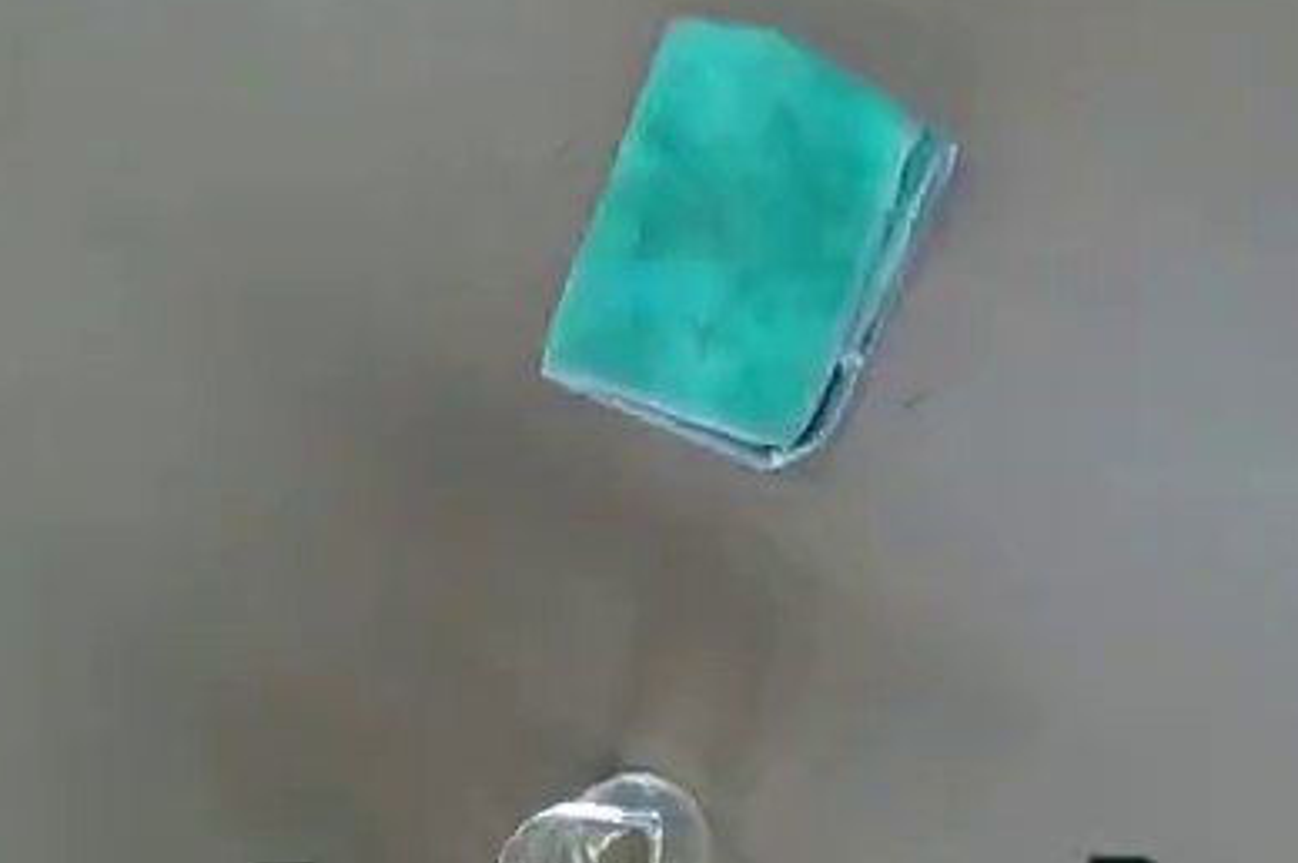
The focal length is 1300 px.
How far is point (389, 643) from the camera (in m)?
0.512
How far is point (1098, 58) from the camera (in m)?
0.474
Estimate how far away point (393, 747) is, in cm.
50.9
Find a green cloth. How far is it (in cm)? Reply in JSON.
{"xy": [734, 275], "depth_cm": 48.0}
